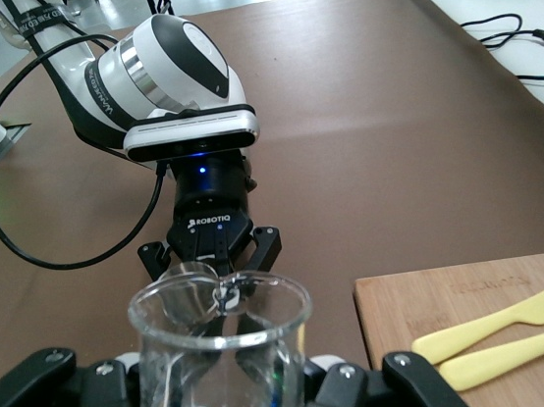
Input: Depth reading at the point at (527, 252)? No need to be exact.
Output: ~39 centimetres
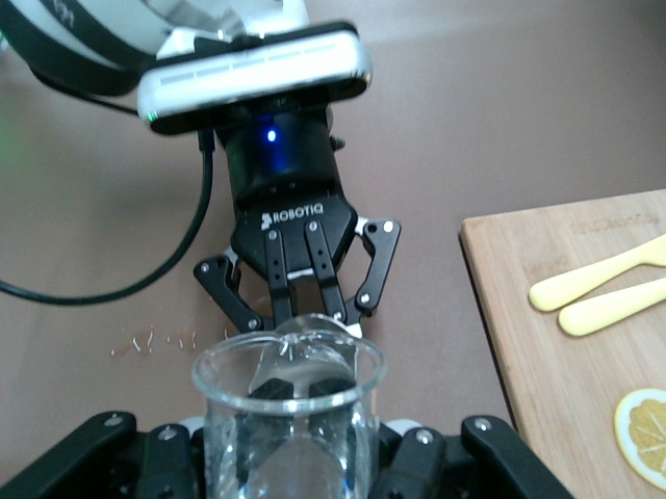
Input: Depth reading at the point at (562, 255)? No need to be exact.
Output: ~32 centimetres
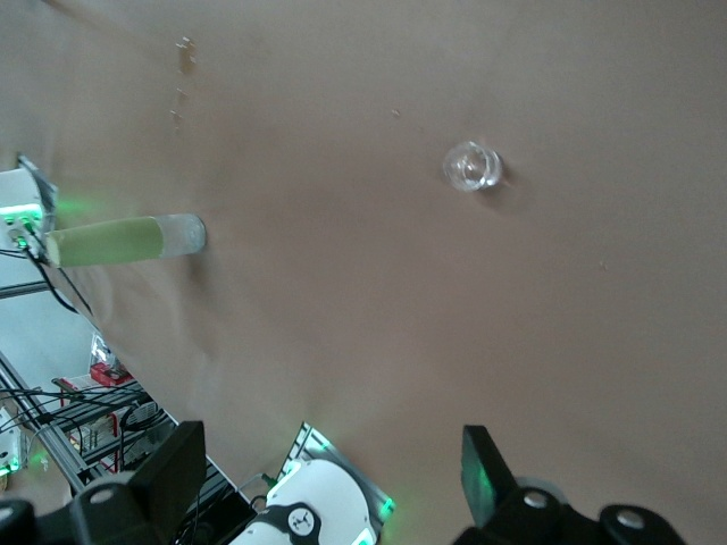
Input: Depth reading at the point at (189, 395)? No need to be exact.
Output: ~90 centimetres
